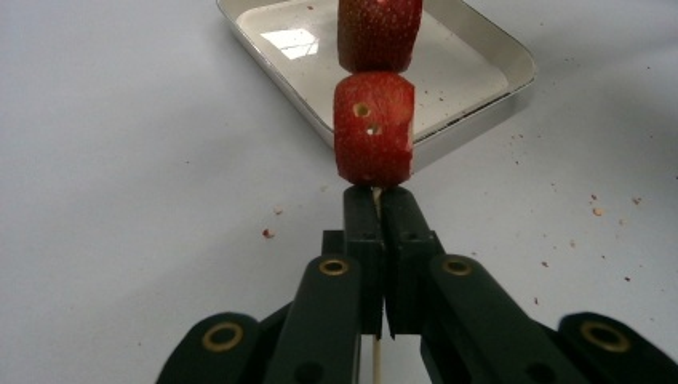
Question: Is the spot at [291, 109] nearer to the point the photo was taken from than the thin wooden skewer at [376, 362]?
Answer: no

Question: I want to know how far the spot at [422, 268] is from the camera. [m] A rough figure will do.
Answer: 0.07

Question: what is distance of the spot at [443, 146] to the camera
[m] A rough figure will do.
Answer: 0.18

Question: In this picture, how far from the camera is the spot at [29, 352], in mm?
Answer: 103

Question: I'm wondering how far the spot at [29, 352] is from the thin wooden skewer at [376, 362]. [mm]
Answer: 103

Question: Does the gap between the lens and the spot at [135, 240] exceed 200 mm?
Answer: no

